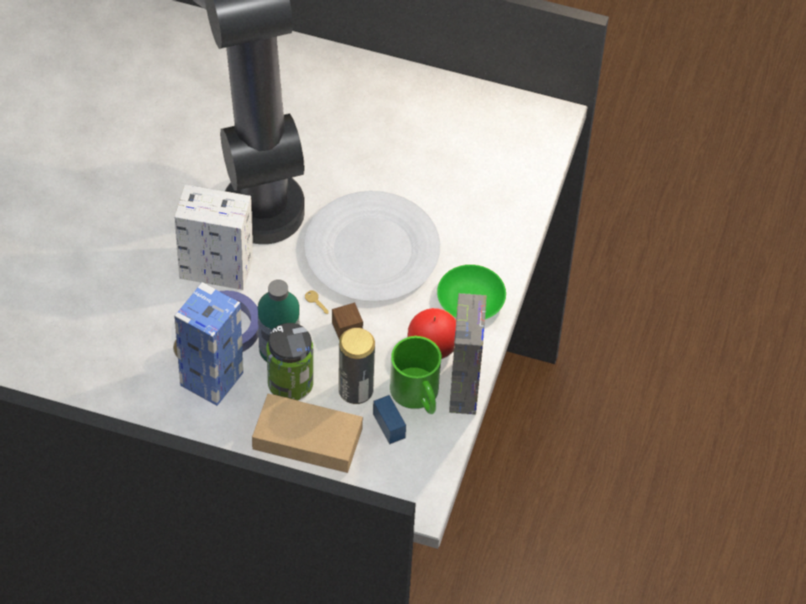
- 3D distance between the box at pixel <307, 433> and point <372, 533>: 0.49 m
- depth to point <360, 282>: 3.77 m
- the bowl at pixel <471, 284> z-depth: 3.78 m
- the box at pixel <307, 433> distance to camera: 3.58 m
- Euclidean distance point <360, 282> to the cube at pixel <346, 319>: 0.10 m
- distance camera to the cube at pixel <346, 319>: 3.69 m
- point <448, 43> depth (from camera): 3.97 m
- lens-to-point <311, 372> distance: 3.62 m
